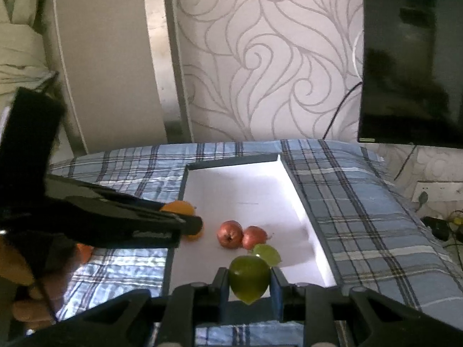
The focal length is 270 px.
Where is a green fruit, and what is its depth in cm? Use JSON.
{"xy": [250, 273], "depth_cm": 14.1}
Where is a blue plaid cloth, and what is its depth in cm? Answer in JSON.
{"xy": [382, 249], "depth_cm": 32.0}
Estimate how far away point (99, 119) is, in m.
0.646
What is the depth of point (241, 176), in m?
0.474
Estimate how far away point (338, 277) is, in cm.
24.7
